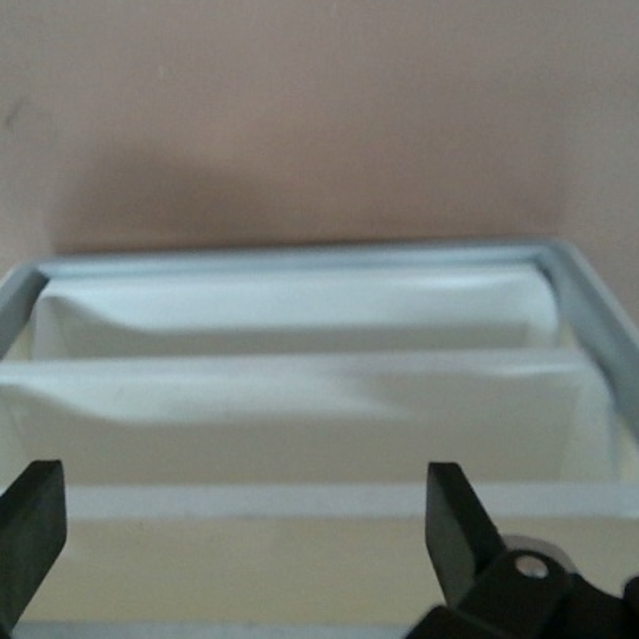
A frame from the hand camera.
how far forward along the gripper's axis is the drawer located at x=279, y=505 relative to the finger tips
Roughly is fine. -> 2 centimeters
